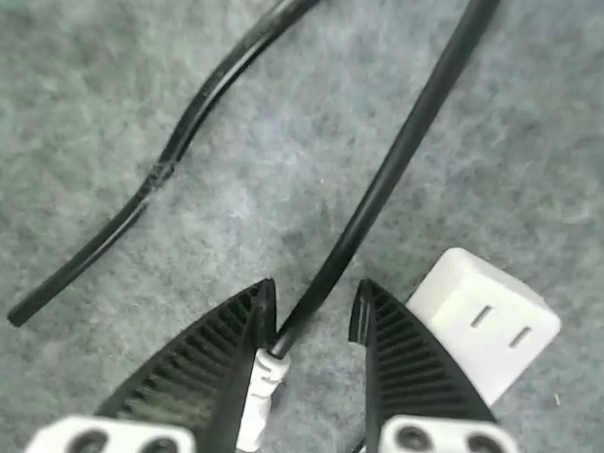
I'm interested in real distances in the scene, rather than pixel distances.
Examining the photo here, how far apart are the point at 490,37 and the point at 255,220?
0.076 meters

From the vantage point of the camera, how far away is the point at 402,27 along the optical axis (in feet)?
0.338

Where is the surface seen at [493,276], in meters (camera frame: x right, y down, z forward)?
(0.046, 0.012, 0.108)

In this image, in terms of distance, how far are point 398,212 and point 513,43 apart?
50mm

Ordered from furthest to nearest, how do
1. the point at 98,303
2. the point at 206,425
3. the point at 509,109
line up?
the point at 98,303 > the point at 509,109 > the point at 206,425

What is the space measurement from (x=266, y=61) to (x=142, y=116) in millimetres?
36

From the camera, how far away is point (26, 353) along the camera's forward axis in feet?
0.455

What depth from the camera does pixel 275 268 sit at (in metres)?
0.125

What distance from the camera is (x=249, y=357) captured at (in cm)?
10.4

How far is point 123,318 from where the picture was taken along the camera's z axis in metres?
0.133

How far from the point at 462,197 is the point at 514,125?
2.2 cm

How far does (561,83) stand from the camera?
0.106 metres

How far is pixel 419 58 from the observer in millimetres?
105

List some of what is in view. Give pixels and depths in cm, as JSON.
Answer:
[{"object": "outlet socket", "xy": [481, 322], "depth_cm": 10.5}, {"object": "loose plug", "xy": [262, 378], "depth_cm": 12.6}]

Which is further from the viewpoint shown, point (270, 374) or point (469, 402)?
point (270, 374)

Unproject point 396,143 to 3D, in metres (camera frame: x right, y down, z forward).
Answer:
(0.022, -0.022, 0.111)

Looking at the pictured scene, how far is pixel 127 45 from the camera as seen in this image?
0.107 meters

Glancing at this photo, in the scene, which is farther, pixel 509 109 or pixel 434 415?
pixel 509 109
